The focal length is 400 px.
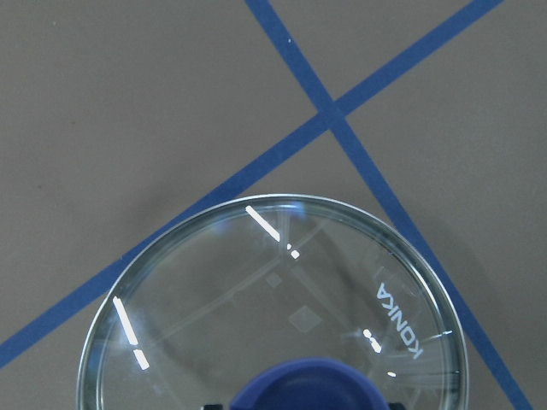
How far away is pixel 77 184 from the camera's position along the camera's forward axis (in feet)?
0.65

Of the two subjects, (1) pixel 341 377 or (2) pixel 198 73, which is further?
(2) pixel 198 73

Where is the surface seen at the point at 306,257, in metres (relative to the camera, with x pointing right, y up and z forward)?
(0.018, -0.027, 0.212)

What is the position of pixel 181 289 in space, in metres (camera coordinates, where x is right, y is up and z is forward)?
(-0.048, -0.043, 0.206)

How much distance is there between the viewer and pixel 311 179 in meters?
0.22

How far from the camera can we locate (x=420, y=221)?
229 millimetres

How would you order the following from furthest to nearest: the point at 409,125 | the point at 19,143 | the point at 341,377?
1. the point at 409,125
2. the point at 19,143
3. the point at 341,377

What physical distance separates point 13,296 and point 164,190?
0.09 metres

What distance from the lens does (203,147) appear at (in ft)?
0.67

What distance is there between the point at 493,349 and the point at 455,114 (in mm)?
148

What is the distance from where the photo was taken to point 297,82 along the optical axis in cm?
20.9

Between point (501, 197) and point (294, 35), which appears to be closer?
point (294, 35)

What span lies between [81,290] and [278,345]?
0.11m

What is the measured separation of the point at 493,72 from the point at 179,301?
0.21m

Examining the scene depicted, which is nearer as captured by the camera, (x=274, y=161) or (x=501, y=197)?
(x=274, y=161)

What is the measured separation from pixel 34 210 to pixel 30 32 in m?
0.09

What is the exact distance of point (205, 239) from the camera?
0.676 ft

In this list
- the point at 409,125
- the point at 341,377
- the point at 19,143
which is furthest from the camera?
the point at 409,125

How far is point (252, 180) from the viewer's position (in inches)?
8.30

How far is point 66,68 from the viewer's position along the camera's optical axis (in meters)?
0.19

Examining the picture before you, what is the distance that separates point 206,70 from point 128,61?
38mm

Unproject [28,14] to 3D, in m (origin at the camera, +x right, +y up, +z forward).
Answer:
(-0.115, 0.091, 0.185)

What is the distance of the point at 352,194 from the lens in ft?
0.72
